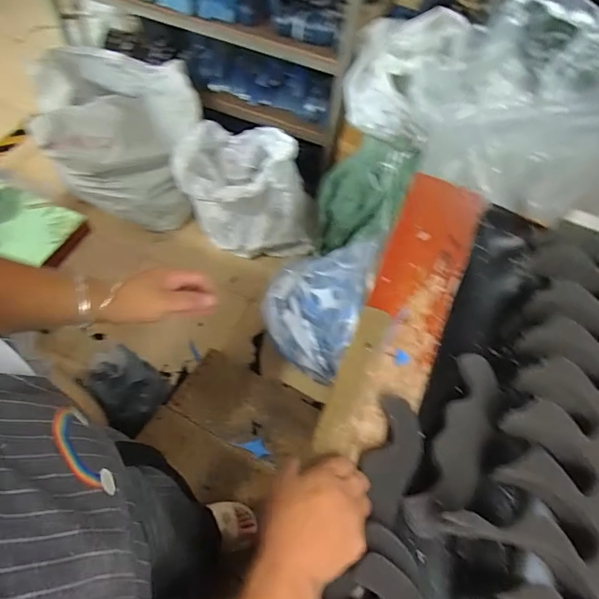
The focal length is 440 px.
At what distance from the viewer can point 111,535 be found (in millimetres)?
253

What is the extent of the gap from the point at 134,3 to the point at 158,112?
12.31 inches

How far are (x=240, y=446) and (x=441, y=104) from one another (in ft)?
3.797

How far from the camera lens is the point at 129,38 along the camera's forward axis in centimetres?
157.4

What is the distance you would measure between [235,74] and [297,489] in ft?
5.178

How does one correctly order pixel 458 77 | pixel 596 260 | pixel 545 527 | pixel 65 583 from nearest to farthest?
pixel 65 583, pixel 545 527, pixel 596 260, pixel 458 77

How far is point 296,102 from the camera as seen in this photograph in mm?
1650

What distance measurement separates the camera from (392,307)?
0.598m

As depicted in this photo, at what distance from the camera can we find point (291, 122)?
1654 millimetres

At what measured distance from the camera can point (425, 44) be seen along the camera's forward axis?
4.514ft

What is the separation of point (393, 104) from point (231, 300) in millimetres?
926

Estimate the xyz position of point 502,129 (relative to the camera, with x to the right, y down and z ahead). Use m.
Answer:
(0.370, -0.311, 0.815)

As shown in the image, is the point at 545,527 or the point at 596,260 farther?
the point at 596,260

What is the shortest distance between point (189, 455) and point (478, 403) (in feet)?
3.320

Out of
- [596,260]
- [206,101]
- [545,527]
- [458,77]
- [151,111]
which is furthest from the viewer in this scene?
[206,101]

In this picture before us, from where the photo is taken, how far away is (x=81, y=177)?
153.7cm

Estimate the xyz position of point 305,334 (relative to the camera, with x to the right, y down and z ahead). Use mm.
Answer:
(17, 105, 1338)

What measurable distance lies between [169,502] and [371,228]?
1.217 meters

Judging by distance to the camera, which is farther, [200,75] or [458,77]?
[200,75]

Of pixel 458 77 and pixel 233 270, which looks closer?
pixel 458 77

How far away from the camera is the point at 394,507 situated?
460 millimetres

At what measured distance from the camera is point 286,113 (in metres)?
1.662

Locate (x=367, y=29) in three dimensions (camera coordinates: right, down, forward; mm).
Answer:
(225, -896, 1473)
